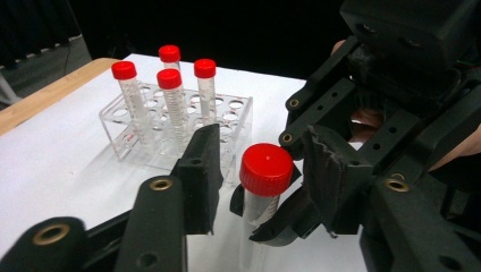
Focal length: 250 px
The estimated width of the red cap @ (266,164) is 2.0 cm.
